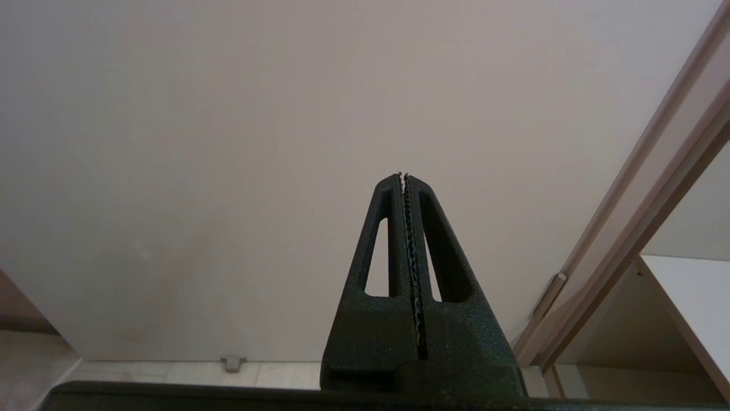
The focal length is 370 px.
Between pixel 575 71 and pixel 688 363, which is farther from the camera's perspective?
pixel 688 363

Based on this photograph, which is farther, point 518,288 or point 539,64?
point 518,288

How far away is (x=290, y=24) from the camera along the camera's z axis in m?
0.37

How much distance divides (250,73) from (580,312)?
697mm

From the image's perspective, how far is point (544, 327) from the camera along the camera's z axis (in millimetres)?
732

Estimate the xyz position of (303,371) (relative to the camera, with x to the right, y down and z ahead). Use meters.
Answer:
(-0.140, 0.369, 0.818)

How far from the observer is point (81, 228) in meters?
0.54

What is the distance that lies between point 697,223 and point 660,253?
69 mm

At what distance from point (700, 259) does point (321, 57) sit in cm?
65.3

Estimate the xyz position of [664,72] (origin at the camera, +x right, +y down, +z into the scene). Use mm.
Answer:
(334, -151, 406)

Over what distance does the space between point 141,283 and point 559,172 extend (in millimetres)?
691

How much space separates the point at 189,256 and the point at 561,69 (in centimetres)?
58.2

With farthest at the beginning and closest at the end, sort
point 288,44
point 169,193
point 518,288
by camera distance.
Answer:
point 518,288 → point 169,193 → point 288,44

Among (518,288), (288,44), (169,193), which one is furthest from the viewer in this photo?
(518,288)

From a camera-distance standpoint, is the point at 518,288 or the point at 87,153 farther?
the point at 518,288

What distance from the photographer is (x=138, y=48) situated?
381 mm

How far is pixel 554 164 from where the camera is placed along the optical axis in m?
0.49

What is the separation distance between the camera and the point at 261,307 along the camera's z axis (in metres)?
0.69

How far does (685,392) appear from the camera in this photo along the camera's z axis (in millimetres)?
816

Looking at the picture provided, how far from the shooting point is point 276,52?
38.7 centimetres

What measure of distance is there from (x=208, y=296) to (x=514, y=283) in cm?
55.3

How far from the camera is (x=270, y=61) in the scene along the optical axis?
39.2 centimetres

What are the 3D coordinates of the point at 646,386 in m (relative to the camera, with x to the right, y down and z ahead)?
(0.629, 0.404, 0.812)
